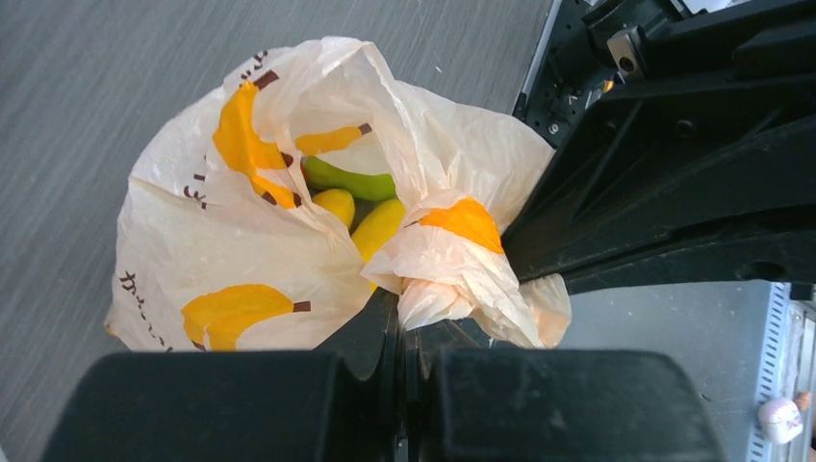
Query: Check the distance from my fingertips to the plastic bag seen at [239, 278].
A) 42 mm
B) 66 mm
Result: B)
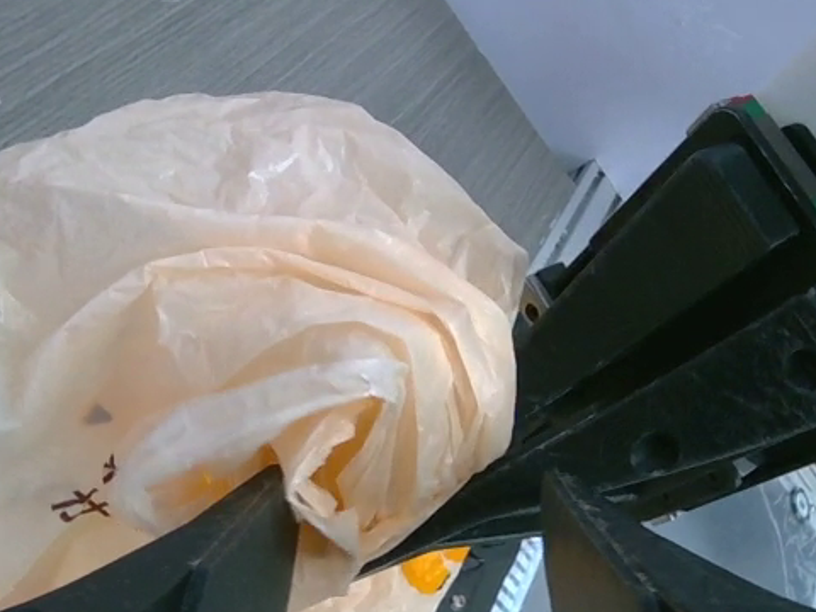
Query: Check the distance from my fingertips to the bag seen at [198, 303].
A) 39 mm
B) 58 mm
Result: B)
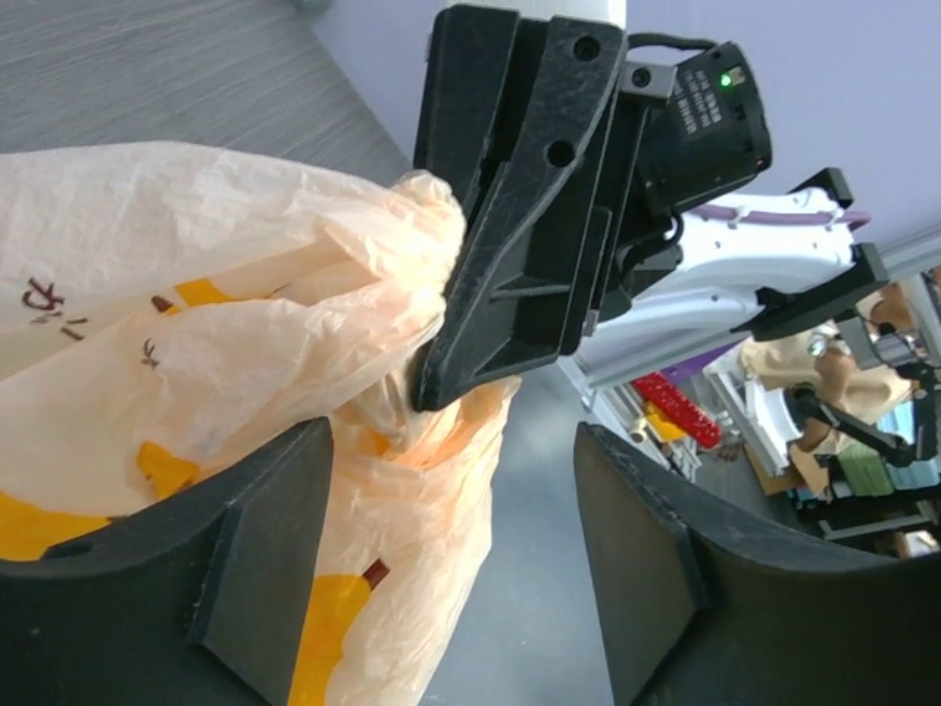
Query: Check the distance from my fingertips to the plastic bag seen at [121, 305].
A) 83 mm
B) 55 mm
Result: A)
